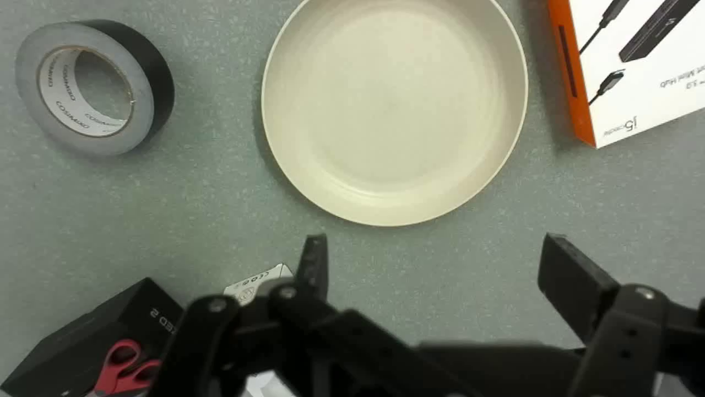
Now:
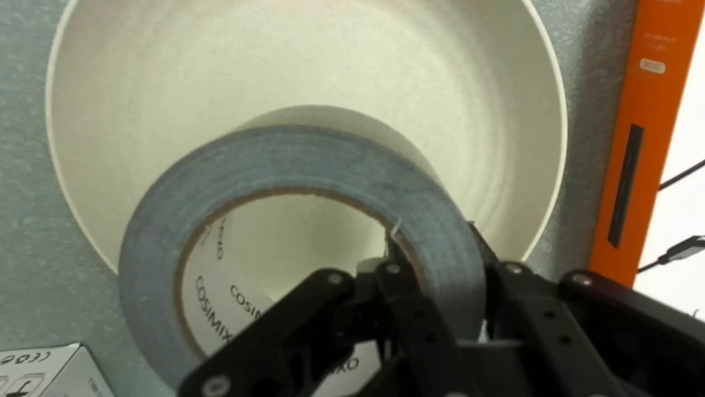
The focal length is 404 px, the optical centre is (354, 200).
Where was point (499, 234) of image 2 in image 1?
[507, 111]
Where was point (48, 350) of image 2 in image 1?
[266, 271]
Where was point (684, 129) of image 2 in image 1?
[578, 19]
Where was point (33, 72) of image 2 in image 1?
[240, 104]
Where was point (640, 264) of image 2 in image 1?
[588, 100]
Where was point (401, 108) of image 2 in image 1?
[431, 60]
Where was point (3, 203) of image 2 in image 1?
[231, 183]
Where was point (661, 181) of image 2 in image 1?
[578, 48]
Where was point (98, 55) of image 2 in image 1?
[277, 82]
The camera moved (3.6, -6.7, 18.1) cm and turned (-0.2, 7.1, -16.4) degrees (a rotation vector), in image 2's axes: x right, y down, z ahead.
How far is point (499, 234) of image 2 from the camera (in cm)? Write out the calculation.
Same point in image 1: (507, 111)
Lens distortion: small
Corrected for the turn = (507, 111) rotated by (0.2, -7.1, 16.4) degrees = (471, 151)
Shift in y = 151 - 234 = -83 px
Pixels from centre = 151 - 200 = -49 px
Depth = (focal length * move down - pixels from centre * move ahead) / shift = (404 * (-6.7) - (-49) * 18.1) / (-83) = (-2706.8 - (-886.9)) / (-83) = -1819.9 / (-83) = 21.9 cm
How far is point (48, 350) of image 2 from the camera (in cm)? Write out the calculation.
Same point in image 1: (266, 271)
Lens distortion: small
Corrected for the turn = (266, 271) rotated by (0.2, -7.1, 16.4) degrees = (195, 236)
Shift in x = 195 - 48 = 147 px
Pixels from centre = 195 - 354 = -159 px
Depth = (focal length * move right - pixels from centre * move ahead) / shift = (404 * 3.6 - (-159) * 18.1) / 147 = (1454.4 - (-2877.9)) / 147 = 4332.3 / 147 = 29.5 cm
